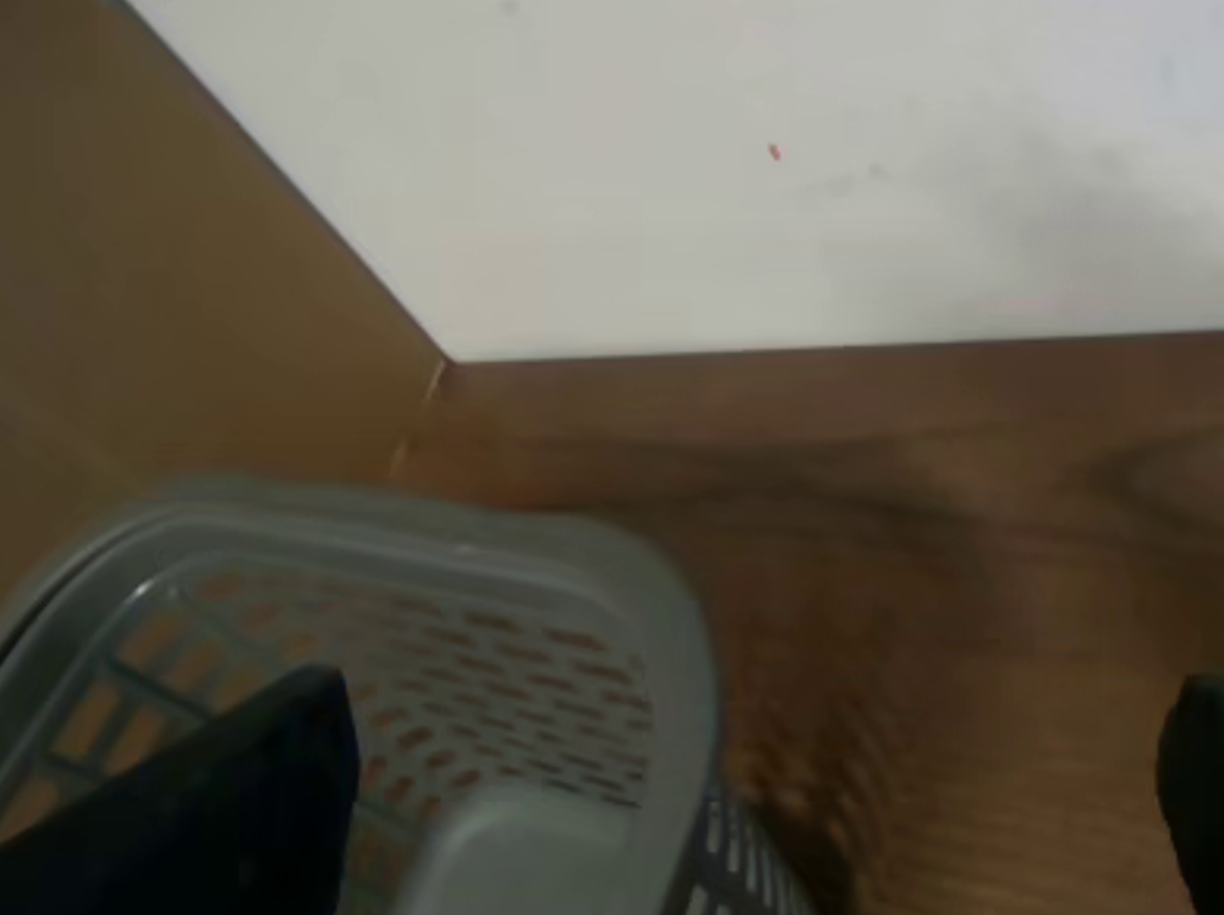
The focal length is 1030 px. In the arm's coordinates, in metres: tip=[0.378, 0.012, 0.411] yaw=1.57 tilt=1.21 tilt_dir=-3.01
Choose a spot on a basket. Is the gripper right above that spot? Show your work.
Basket: pixel (369, 595)
Going straight down, the gripper lands: below the image
Gap right in the image ≈ -0.206 m
Gap up in the image ≈ 0.144 m
Image right, in the arm's axes = (cos(yaw), sin(yaw)) = (cos(1.57), sin(1.57)) = (0.001, 1.000)
Image up, in the arm's axes = (-sin(yaw), cos(yaw)) = (-1.000, 0.001)
Move = gap right × image right + gap up × image up = -0.206 × (0.001, 1.000) + 0.144 × (-1.000, 0.001) = (-0.144, -0.206) m
New position = tip + move = (0.378, 0.012) + (-0.144, -0.206) = (0.234, -0.194) m
Length of the move = √((-0.144)² + (-0.206)²) = 0.251 m
Lined up (within 0.02 m)? 0.251 ≥ 0.02, so no
